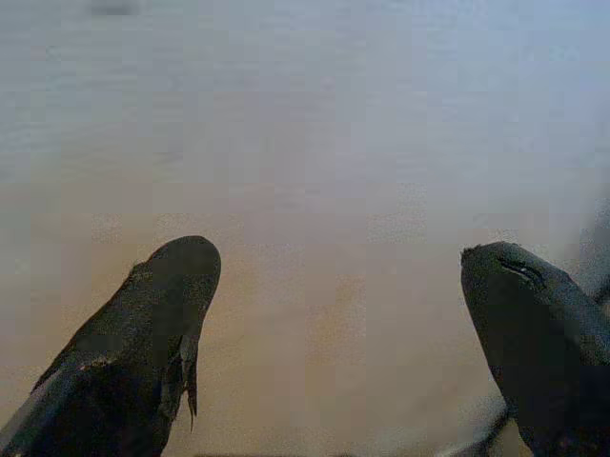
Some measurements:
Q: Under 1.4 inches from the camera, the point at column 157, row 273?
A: No
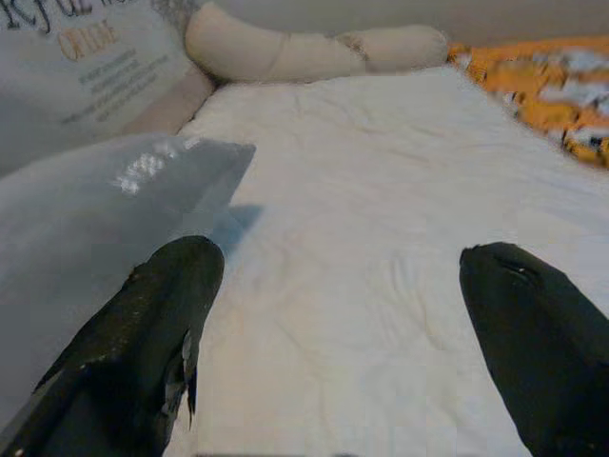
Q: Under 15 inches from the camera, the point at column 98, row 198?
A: Yes
